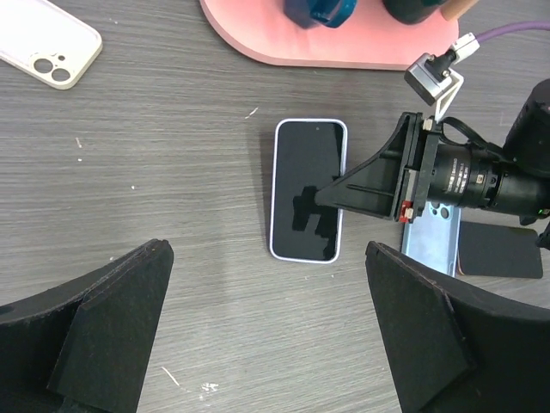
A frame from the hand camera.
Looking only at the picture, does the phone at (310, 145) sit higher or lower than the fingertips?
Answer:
higher
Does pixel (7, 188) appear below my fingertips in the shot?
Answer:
no
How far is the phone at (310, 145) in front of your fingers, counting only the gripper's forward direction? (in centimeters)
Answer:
20.3 cm
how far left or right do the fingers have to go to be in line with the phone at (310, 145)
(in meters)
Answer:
0.043 m right
